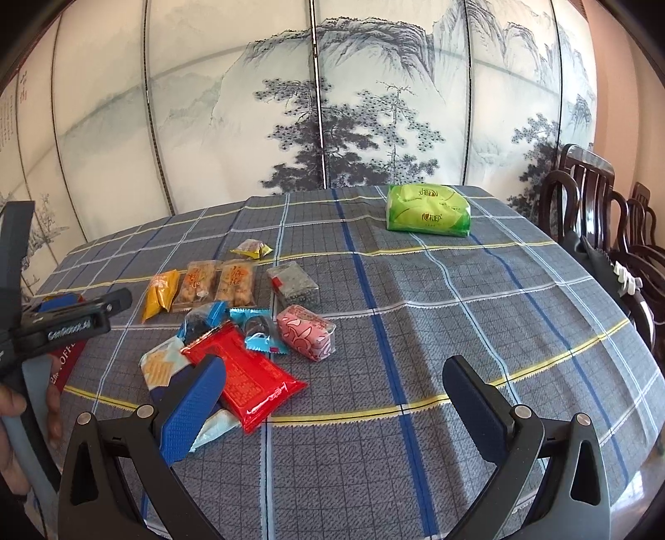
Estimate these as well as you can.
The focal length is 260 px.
**If things can only be pushed rightward in the camera's view, which of the green tissue pack or the red packet at pixel (257,387) should be pushed to widen the gap between them?**
The green tissue pack

**If only a small patch of counter is free, is the green tissue pack the better one to put there rather than the pink packet at pixel (306,332)?**
No

**If a vertical line swept across the image from left to right, which would it hit last: the green tissue pack or the red packet at pixel (257,387)?**
The green tissue pack

**Which would use up less space in a suitcase: the pink packet at pixel (306,332) or the green tissue pack?**
The pink packet

**Relative to the pink packet at pixel (306,332), does the green tissue pack belong to the background or the foreground of the shot?**
The background

